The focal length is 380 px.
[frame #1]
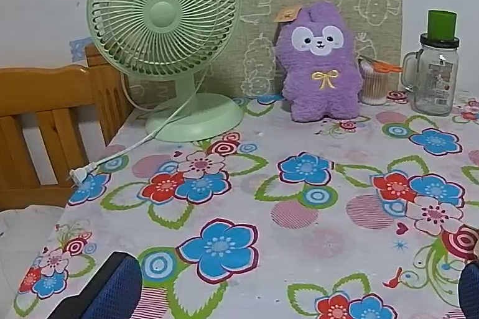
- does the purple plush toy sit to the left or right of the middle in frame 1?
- Right
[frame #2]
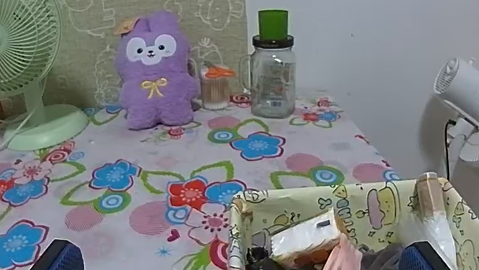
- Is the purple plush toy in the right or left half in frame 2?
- Left
